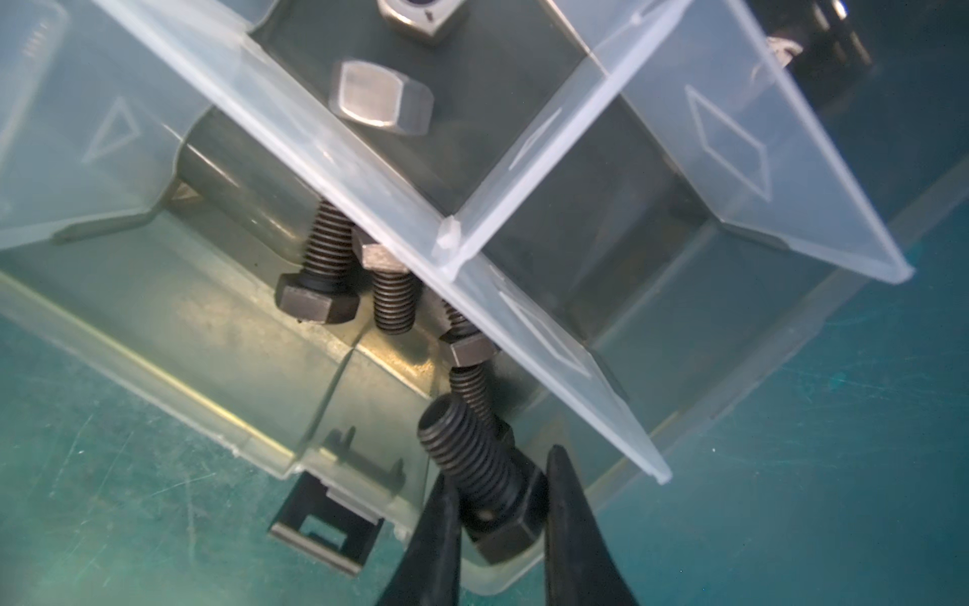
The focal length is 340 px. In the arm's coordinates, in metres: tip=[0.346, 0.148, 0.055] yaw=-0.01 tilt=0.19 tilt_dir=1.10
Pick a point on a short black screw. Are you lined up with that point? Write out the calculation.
Short black screw: at (472, 456)
Spot straight below the gripper: (475, 394)
Gap right in the image ≈ -0.004 m
Gap up in the image ≈ 0.026 m (measured parallel to the ground, though from here the point appears below the landing spot)
Image right, in the arm's axes = (cos(yaw), sin(yaw)) = (cos(-0.01), sin(-0.01)) = (1.000, -0.010)
Image up, in the arm's axes = (-sin(yaw), cos(yaw)) = (0.010, 1.000)
Move = gap right × image right + gap up × image up = -0.004 × (1.000, -0.010) + 0.026 × (0.010, 1.000) = (-0.004, 0.026) m
Target = tip + move = (0.346, 0.148) + (-0.004, 0.026) = (0.342, 0.174) m
Distance to move = √((-0.004)² + 0.026²) = 0.026 m
Lined up (within 0.02 m)? 0.026 ≥ 0.02, so no
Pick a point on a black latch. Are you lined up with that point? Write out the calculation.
Black latch: at (324, 529)
Spot straight below the gripper: (475, 394)
Gap right in the image ≈ -0.043 m
Gap up in the image ≈ -0.005 m
Image right, in the arm's axes = (cos(yaw), sin(yaw)) = (cos(-0.01), sin(-0.01)) = (1.000, -0.010)
Image up, in the arm's axes = (-sin(yaw), cos(yaw)) = (0.010, 1.000)
Move = gap right × image right + gap up × image up = -0.043 × (1.000, -0.010) + (-0.005) × (0.010, 1.000) = (-0.043, -0.005) m
Target = tip + move = (0.346, 0.148) + (-0.043, -0.005) = (0.303, 0.143) m
Distance to move = √((-0.043)² + (-0.005)²) = 0.043 m
Lined up (within 0.02 m)? 0.043 ≥ 0.02, so no
